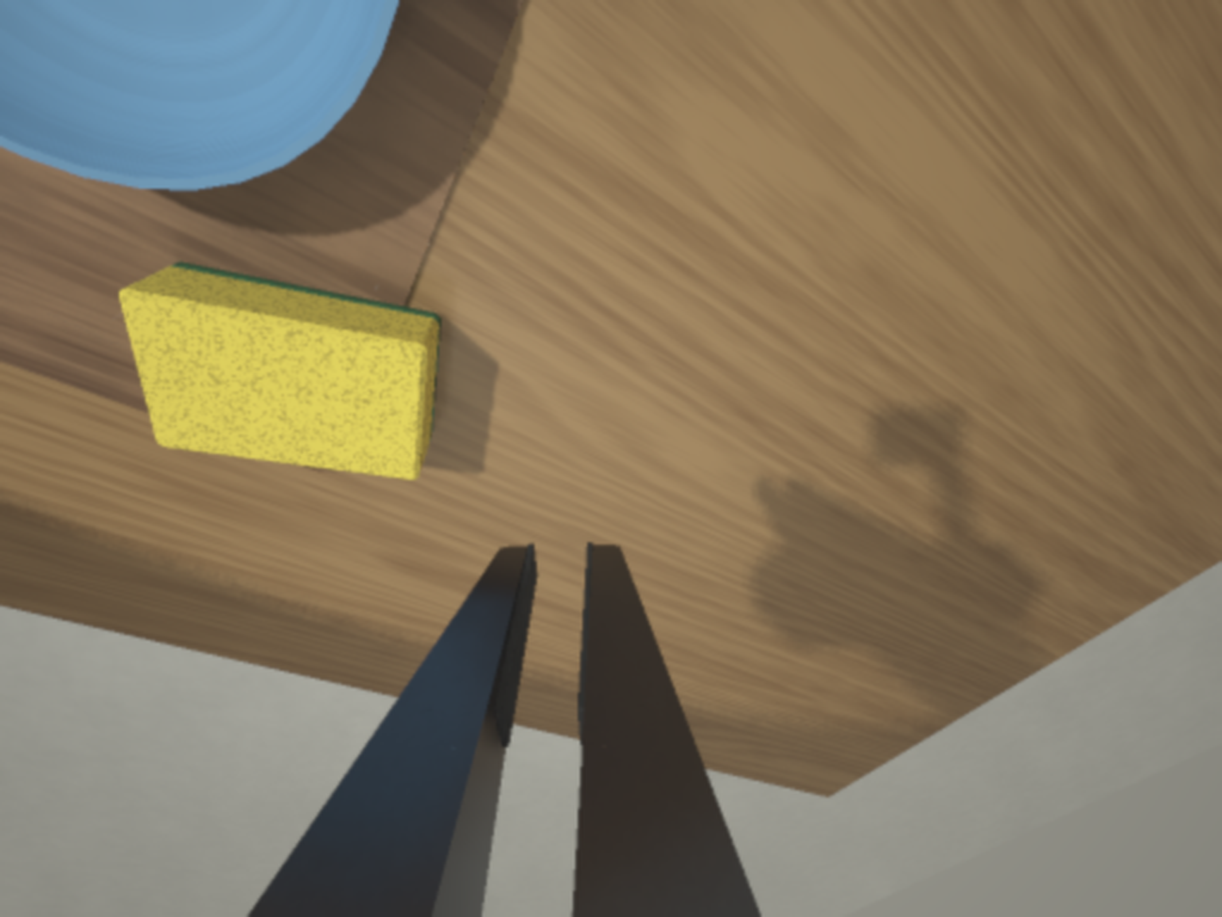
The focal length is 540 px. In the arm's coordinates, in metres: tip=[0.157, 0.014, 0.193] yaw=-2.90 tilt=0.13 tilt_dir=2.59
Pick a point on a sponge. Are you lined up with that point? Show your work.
Sponge: pixel (285, 371)
Spot straight below the gripper: (553, 277)
Error right in the image ≈ -0.104 m
Error up in the image ≈ -0.019 m
Image right, in the arm's axes = (cos(yaw), sin(yaw)) = (cos(-2.90), sin(-2.90)) = (-0.971, -0.239)
Image up, in the arm's axes = (-sin(yaw), cos(yaw)) = (0.239, -0.971)
Move = error right * image right + error up * image up = -0.104 * (-0.971, -0.239) + (-0.019) * (0.239, -0.971) = (0.096, 0.043) m
Target = tip + move = (0.157, 0.014) + (0.096, 0.043) = (0.253, 0.057) m
Length of the move = sqrt(0.096^2 + 0.043^2) = 0.105 m
Lined up (within 0.02 m)? 0.105 >= 0.02, so no
